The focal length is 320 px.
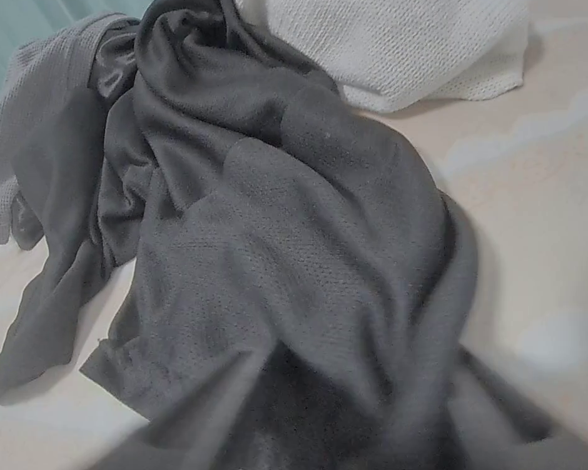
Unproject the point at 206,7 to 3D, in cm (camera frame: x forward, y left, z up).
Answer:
(14.0, 4.9, 11.4)

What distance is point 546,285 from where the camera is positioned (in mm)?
73

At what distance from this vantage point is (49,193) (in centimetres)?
16.9

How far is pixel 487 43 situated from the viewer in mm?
105

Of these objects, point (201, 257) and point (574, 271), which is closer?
point (574, 271)

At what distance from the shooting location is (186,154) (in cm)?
14.7

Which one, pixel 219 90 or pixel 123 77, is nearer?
pixel 219 90

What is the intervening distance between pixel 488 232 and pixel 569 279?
28mm

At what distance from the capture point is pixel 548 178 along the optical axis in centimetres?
8.8

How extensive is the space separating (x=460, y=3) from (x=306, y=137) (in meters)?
0.090

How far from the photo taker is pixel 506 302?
0.077 metres

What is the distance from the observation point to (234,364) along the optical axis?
0.106 m

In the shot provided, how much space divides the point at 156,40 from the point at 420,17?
5.14 inches

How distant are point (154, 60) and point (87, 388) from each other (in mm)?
156

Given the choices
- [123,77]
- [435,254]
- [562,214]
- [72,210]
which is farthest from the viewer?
[123,77]

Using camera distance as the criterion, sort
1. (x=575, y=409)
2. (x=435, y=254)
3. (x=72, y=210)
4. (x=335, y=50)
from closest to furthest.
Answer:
(x=575, y=409), (x=435, y=254), (x=335, y=50), (x=72, y=210)

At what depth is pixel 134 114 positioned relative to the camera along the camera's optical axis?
17.0 centimetres

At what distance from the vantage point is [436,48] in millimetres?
111

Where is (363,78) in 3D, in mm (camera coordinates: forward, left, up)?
(131, -30, 69)

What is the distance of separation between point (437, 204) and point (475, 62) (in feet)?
0.222

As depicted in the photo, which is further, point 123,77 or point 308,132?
point 123,77

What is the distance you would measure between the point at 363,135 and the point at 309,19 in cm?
6.0

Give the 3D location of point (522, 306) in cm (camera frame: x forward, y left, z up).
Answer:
(7.4, -6.0, -2.2)
